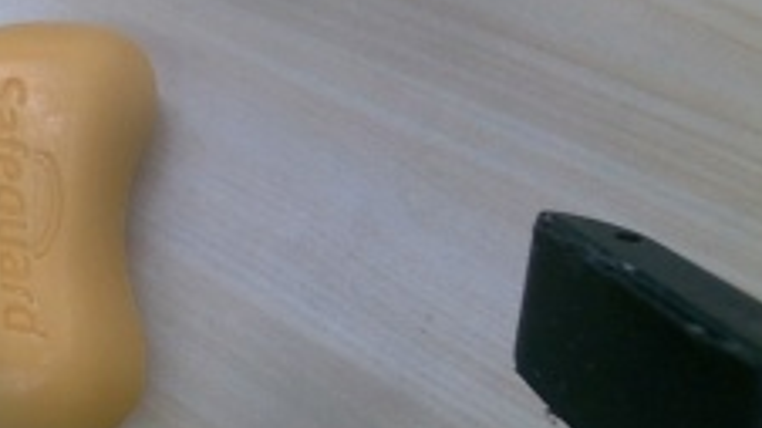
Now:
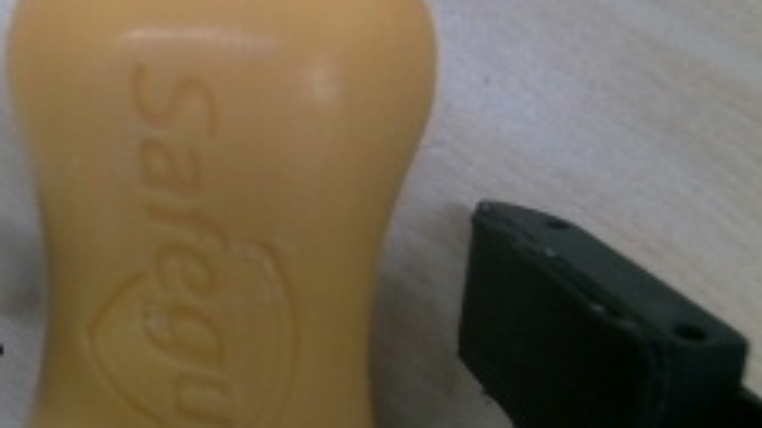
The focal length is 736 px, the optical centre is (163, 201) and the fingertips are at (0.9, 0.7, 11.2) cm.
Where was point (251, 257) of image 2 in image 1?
[38, 159]
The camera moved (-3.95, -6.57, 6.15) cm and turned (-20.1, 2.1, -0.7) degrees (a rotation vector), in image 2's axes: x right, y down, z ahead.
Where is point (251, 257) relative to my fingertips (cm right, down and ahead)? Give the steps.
Same point in image 1: (38, 159)
Lens distortion: small
Without the rotation = (38, 159) rotated by (20.1, -2.1, 0.7) degrees = (0, -120)
Shift in y = -120 - 257 = -377 px
Pixels from centre = -120 - 201 = -321 px
Depth = (focal length * move down - pixels from centre * move ahead) / shift = (736 * (-6.57) - (-321) * 6.15) / (-377) = (-4835.52 - (-1974.15)) / (-377) = -2861.37 / (-377) = 7.6 cm
Right of the camera = (x - centre x) * depth / focal length = (251 - 163) * 7.6 / 736 = 0.9 cm
Down from the camera = (y - centre y) * depth / focal length = (257 - 201) * 7.6 / 736 = 0.6 cm
Offset = (right, down, depth) - fingertips = (0.9, 0.6, 7.6) - (0.9, 0.7, 11.2) = (0.0, -0.1, -3.6) cm
If I closed now, would that point be between the fingertips? maybe
